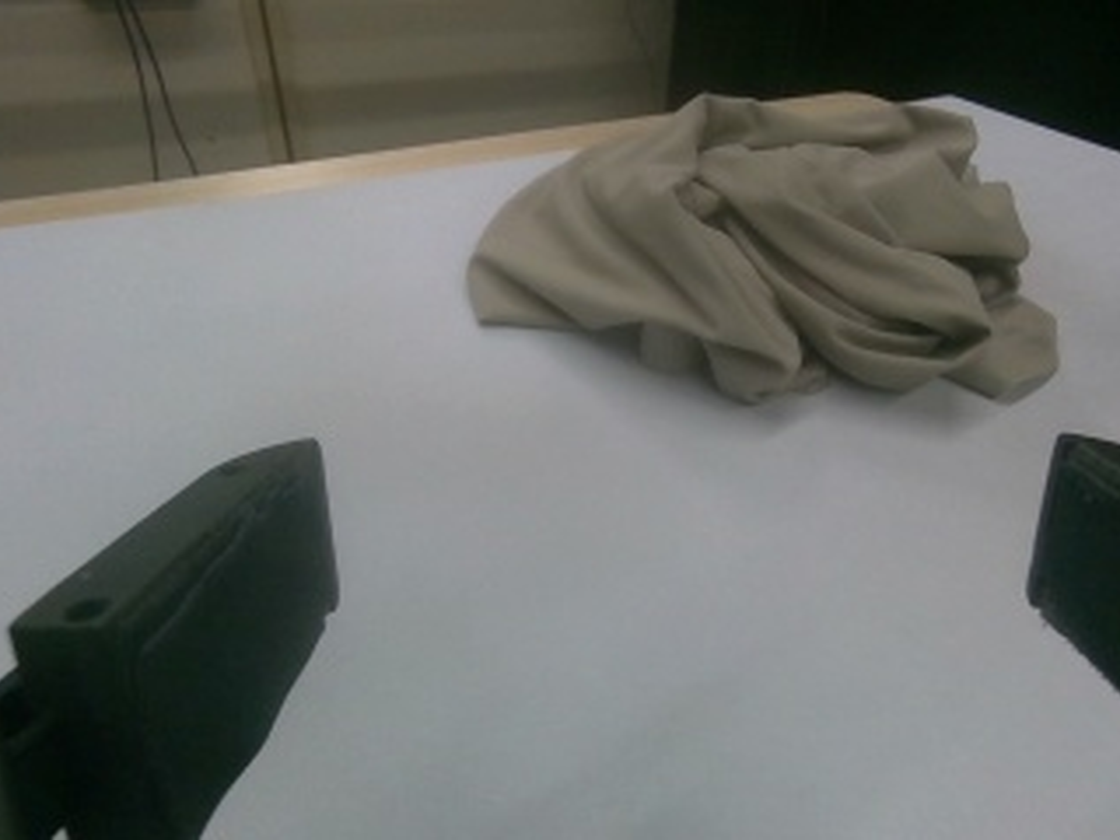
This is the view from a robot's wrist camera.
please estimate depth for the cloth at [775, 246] Approximately 29.0 cm.
